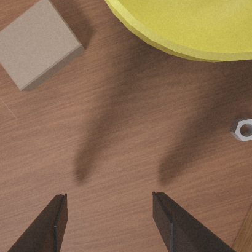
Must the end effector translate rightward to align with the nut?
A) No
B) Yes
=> B
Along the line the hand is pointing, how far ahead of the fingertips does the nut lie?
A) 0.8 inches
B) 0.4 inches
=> B
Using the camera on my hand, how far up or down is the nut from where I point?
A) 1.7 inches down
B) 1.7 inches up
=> B
